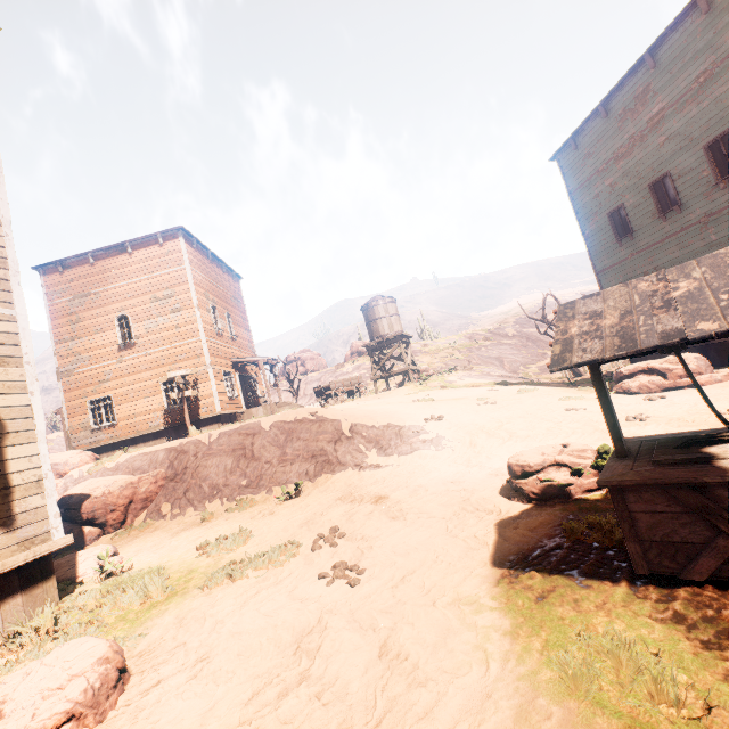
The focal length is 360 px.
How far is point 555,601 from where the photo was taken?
2908 mm

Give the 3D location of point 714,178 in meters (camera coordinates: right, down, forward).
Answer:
(11.19, -5.95, 11.64)

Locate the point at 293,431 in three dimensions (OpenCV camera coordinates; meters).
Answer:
(-2.40, 2.25, 12.28)

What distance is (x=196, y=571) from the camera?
588 cm

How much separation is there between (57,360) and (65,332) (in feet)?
5.11

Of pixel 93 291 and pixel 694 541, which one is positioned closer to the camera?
pixel 694 541

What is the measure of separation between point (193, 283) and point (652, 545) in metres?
20.9

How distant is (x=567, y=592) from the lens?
9.84 feet

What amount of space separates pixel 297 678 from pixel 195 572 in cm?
381

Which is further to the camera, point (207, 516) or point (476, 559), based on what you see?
point (207, 516)

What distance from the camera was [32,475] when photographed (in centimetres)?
603

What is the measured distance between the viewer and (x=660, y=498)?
9.26 ft

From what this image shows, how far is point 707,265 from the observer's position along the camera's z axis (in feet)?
9.38

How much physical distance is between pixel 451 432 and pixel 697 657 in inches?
322

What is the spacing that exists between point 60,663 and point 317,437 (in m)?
8.64

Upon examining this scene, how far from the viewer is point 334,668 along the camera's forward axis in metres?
2.83

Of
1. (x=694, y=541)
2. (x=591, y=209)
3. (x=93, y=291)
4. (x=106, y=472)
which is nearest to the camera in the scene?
(x=694, y=541)

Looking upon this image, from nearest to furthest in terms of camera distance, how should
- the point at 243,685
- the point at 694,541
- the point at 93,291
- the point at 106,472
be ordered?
1. the point at 694,541
2. the point at 243,685
3. the point at 106,472
4. the point at 93,291

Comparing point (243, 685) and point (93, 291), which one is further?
point (93, 291)

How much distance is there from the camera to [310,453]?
11289mm

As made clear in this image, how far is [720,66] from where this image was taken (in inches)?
428

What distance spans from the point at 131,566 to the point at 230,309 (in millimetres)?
19100

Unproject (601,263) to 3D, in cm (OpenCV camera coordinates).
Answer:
(1080, -458, 1658)
